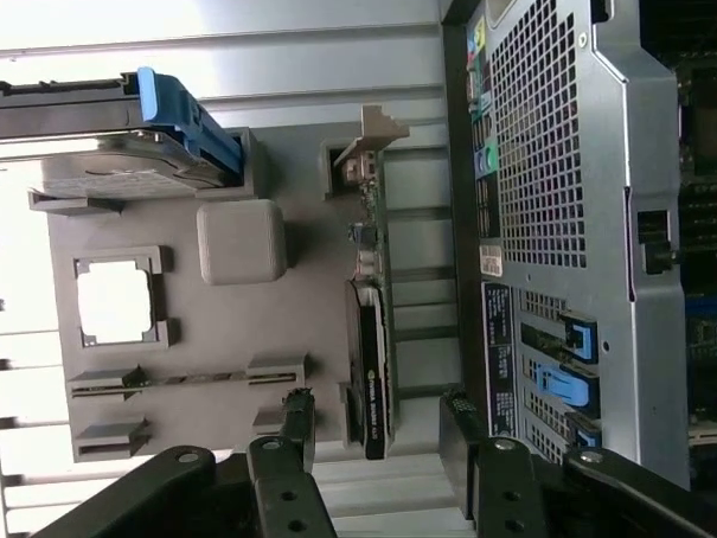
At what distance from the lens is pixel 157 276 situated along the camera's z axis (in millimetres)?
299

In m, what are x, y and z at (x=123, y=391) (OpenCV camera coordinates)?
(-0.142, 0.074, 0.277)

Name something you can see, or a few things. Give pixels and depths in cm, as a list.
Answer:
- memory stick (187,380): 28.7 cm
- tray (236,337): 30.4 cm
- gpu (371,337): 23.2 cm
- hard drive (93,145): 15.4 cm
- chip (114,302): 28.5 cm

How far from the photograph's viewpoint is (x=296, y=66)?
303 mm

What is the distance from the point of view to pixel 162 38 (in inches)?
11.78

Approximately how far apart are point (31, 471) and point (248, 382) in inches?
6.89

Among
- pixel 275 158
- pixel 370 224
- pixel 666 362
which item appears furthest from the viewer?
pixel 275 158

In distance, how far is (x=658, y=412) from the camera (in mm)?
146

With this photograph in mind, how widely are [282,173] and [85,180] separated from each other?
0.398 ft

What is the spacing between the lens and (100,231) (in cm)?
29.7

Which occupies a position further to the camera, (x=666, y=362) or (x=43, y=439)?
(x=43, y=439)

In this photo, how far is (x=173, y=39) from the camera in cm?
30.0

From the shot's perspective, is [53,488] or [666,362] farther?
[53,488]

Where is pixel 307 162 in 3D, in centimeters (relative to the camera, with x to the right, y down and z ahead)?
(-3.3, -6.8, 30.1)

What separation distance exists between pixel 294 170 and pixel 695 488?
1.085ft

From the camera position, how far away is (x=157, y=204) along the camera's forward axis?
0.977ft

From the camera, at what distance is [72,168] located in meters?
0.179

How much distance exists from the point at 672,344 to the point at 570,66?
0.103m
